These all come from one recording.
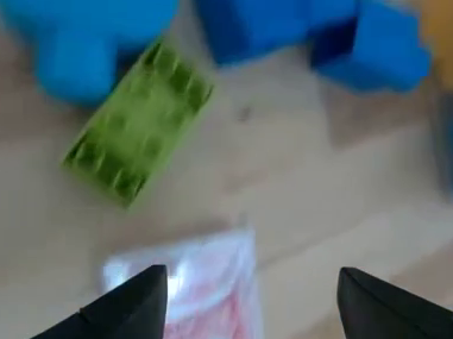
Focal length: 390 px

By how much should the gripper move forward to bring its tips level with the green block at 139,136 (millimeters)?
55
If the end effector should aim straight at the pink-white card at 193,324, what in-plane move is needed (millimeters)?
left 23, then down 60
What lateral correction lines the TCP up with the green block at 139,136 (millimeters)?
left 41
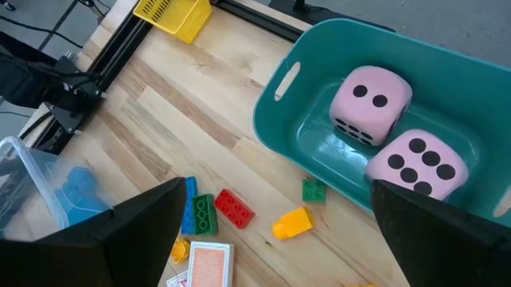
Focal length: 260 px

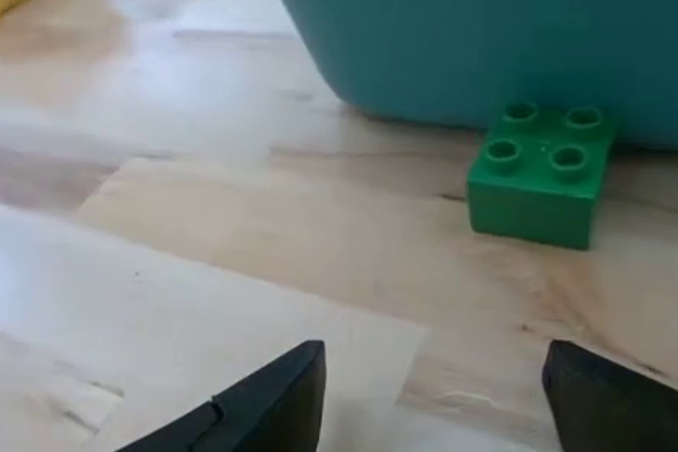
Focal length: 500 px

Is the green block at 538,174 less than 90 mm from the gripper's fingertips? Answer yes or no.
yes
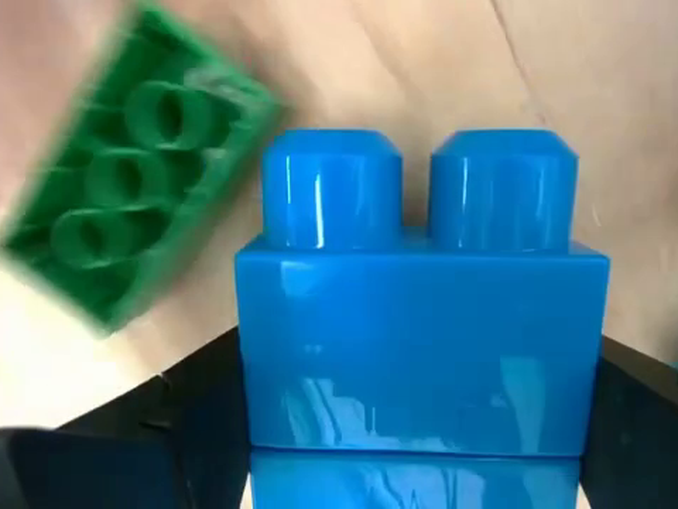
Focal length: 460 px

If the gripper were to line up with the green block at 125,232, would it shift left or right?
left
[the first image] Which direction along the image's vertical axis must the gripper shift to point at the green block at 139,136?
up
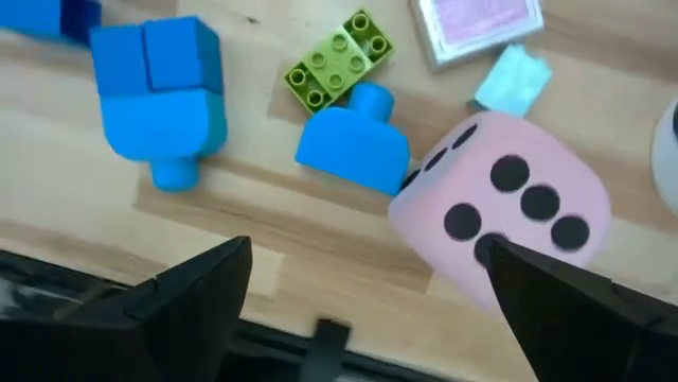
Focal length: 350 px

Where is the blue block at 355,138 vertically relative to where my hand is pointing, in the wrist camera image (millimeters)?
up 15
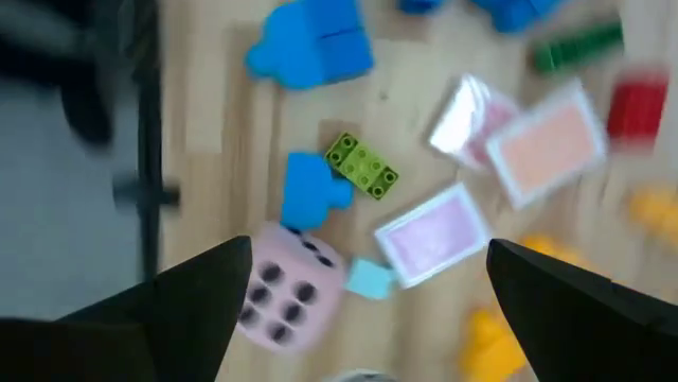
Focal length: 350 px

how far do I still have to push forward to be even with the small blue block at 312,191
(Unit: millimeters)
177
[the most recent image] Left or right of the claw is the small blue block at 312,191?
left
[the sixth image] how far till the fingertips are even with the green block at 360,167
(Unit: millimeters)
192
